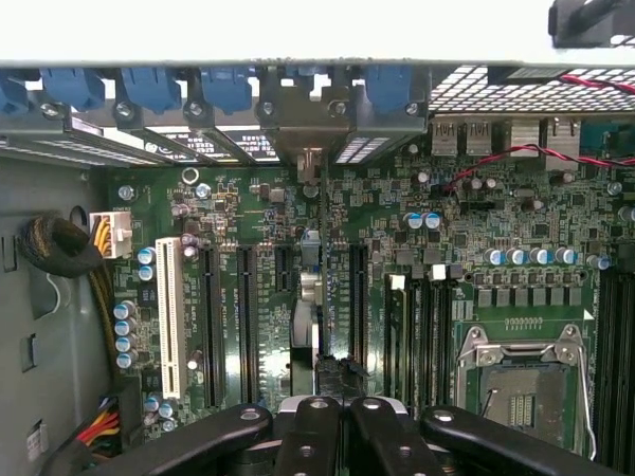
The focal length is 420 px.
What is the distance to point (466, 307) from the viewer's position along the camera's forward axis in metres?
0.23

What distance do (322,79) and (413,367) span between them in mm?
177

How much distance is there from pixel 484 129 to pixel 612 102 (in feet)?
0.18

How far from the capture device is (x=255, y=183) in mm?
227

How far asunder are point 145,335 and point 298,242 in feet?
0.33

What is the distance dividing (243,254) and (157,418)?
0.343 feet

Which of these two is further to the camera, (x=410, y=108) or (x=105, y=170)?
(x=105, y=170)

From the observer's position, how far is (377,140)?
139mm

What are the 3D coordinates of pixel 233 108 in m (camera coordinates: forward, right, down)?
(0.112, -0.023, -0.035)

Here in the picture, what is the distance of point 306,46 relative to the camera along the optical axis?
0.250 ft

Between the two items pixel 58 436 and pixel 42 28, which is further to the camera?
pixel 58 436

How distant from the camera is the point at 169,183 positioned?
226 mm

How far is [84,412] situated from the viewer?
0.689 feet

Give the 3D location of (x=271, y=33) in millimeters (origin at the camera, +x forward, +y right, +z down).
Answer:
(76, -8, -37)

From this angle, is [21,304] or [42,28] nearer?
[42,28]

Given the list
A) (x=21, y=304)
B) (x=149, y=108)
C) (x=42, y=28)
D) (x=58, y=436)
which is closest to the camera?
(x=42, y=28)

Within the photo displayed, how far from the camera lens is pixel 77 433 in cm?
19.0

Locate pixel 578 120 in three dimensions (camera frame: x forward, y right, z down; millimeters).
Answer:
(199, 126, -57)

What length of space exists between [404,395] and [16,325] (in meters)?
0.19

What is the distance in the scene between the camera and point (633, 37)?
7.9 centimetres

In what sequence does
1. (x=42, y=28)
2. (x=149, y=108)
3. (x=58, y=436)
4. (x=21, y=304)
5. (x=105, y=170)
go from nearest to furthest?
(x=42, y=28)
(x=149, y=108)
(x=21, y=304)
(x=58, y=436)
(x=105, y=170)

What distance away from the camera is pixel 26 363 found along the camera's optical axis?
171 millimetres

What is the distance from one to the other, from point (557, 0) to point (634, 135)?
19.0 cm
